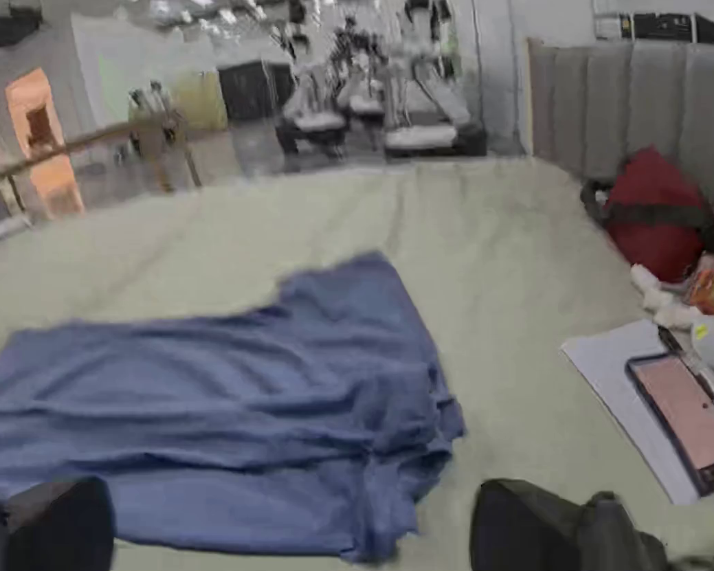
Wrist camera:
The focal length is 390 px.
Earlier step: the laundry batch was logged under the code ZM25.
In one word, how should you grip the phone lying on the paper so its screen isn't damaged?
Gently
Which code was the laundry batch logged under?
Code ZM25
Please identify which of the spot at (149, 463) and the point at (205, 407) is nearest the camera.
The spot at (149, 463)
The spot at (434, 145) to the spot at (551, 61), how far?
5.1 feet
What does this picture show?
A wrinkled piece of blue fabric lies on a pale, sheet-covered surface, with a few small items to the right and robotic equipment in the background.
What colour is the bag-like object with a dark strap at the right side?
It is dark red.
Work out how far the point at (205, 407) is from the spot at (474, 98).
14.7 feet
